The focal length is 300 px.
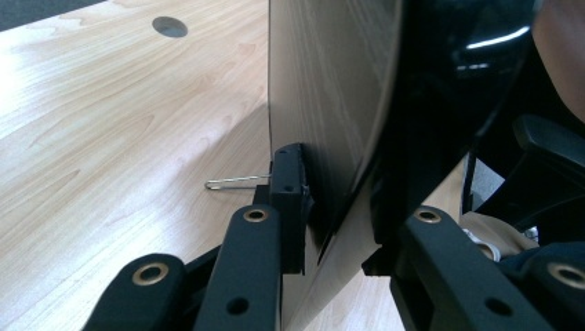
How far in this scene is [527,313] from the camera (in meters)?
0.05

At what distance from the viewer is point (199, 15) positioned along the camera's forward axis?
1.574 feet

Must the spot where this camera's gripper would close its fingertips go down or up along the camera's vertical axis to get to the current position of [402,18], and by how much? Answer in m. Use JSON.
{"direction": "up", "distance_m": 0.020}

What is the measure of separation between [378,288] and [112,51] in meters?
0.43

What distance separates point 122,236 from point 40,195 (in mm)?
77

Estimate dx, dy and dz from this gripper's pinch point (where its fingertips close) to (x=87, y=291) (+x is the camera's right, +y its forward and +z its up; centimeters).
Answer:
(-16.9, 11.9, -9.6)

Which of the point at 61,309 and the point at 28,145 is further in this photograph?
the point at 28,145

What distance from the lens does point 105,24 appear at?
0.40 m

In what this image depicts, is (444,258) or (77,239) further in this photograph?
(77,239)

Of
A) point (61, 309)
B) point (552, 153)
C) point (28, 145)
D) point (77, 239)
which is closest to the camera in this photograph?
point (61, 309)

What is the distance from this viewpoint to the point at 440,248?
0.215 ft

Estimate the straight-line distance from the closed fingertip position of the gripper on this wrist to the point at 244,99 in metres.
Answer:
0.32

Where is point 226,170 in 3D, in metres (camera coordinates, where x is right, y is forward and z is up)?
(-0.074, 0.339, -0.005)

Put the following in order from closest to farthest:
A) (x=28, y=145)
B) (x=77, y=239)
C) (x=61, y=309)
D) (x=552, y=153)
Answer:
(x=61, y=309) < (x=77, y=239) < (x=28, y=145) < (x=552, y=153)

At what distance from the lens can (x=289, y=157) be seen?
108 millimetres

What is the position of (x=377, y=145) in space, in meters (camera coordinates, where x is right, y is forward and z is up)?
(0.014, 0.050, 0.003)

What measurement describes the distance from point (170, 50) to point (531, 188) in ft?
1.97

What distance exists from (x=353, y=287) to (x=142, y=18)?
455 mm

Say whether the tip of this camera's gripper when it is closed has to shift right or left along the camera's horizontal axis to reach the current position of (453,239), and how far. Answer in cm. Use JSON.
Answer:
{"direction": "right", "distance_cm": 2.7}

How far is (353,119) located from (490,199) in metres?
0.60

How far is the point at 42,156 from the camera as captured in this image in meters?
0.27

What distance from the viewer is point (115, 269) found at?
245mm

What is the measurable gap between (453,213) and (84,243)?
460 mm

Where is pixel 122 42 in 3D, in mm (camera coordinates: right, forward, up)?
(-222, 387, 161)

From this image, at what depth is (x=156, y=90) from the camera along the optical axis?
14.38 inches

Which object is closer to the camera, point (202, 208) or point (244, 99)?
point (202, 208)

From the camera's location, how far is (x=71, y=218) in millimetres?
254
